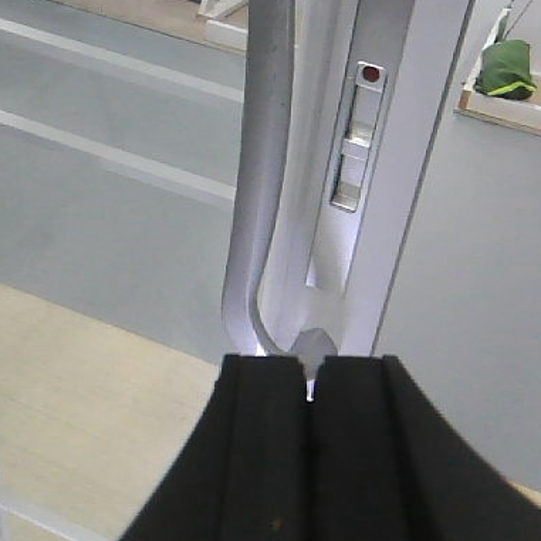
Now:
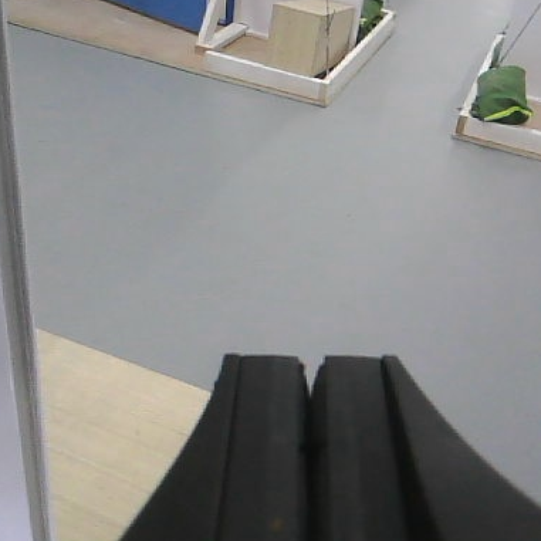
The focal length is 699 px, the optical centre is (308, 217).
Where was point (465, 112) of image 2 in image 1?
[468, 87]
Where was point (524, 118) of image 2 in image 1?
[528, 94]
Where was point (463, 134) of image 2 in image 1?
[466, 108]
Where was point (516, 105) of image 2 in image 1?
[520, 80]
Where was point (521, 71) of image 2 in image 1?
[526, 46]
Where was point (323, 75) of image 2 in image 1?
hidden
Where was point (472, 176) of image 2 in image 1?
[473, 152]
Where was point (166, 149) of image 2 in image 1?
[167, 120]
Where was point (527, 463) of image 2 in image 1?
[521, 437]
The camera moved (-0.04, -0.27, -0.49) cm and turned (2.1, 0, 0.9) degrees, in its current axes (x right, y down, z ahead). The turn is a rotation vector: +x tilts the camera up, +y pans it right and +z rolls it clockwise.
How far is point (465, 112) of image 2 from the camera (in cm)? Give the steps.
In image 1: (468, 87)
Lens distortion: small
With the camera's turn undone = (468, 87) rotated by (-2.1, 0, -0.9) degrees = (465, 111)
Parallax in y = 111 - 112 = -1 px, too small to triangulate
Estimated depth: about 258.6 cm
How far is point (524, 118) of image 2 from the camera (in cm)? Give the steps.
In image 1: (528, 94)
Lens distortion: small
With the camera's turn undone = (528, 94) rotated by (-2.1, 0, -0.9) degrees = (525, 117)
Parallax in x = 525 - 524 = 1 px, too small to triangulate
Estimated depth: about 254.2 cm
